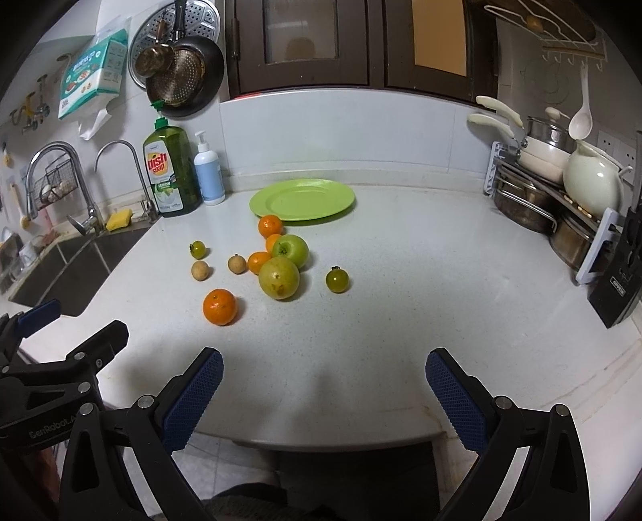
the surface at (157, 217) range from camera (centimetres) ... 56
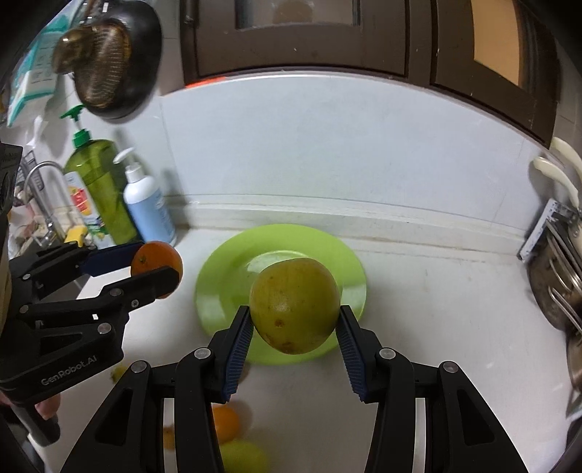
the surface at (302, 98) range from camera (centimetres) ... 24
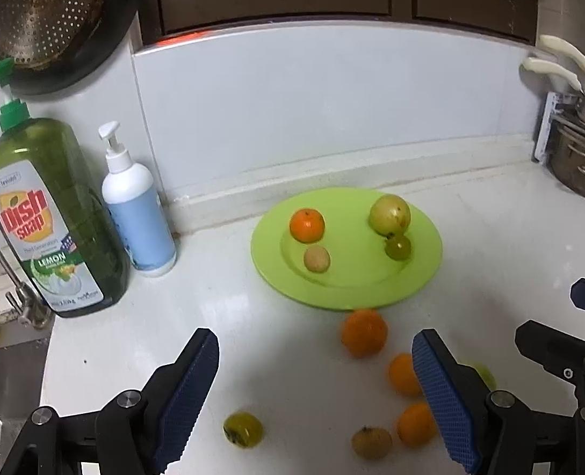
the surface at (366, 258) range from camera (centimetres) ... 37
